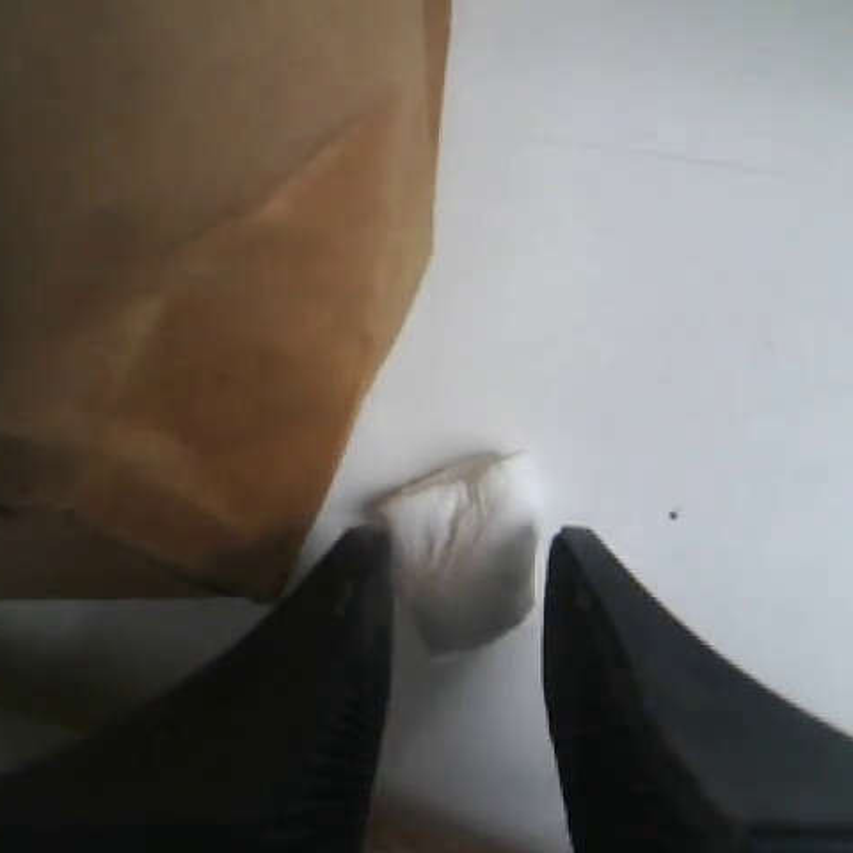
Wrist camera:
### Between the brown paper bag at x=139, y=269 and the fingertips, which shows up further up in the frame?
The brown paper bag at x=139, y=269 is further up in the frame.

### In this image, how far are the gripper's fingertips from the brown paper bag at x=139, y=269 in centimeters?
Around 7.0 cm, I'd say.

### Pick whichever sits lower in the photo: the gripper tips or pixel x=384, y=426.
In the photo, the gripper tips appear lower than pixel x=384, y=426.

